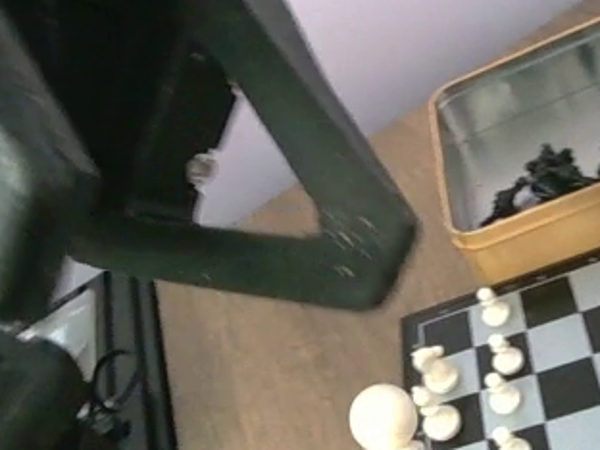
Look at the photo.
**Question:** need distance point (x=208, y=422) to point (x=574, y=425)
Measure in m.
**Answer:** Approximately 0.265m.

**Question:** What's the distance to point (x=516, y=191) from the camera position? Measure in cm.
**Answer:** It's roughly 50.1cm from the lens.

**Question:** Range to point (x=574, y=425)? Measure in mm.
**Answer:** Looks like 350mm.

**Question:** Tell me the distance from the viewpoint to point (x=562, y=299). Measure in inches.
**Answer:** Its depth is about 16.2in.

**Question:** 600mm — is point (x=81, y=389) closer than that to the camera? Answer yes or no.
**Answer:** yes

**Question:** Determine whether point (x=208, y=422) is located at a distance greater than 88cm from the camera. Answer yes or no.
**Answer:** no

